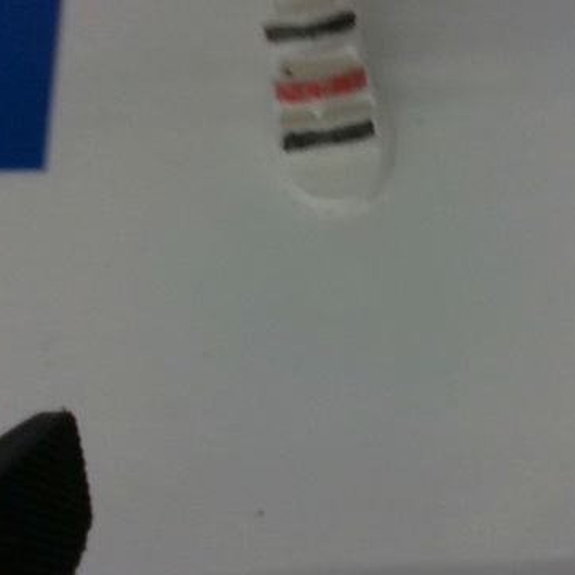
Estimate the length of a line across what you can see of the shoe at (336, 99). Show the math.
Real size ≈ 4.3 cm
Opposite edges: (275, 107), (375, 94)
Size in pixels = √((375 − 275)² + (107 − 94)²) = 101 px
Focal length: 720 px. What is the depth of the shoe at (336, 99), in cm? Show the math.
Depth = focal length × real size / size in pixels = 720 × 4.3 / 101 = 30.7 cm
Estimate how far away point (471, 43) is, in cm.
35.1
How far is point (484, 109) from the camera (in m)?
0.344
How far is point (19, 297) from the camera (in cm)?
33.7
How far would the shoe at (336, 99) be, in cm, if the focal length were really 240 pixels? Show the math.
Depth = focal length × real size / size in pixels = 240 × 4.3 / 101 = 10.2 cm
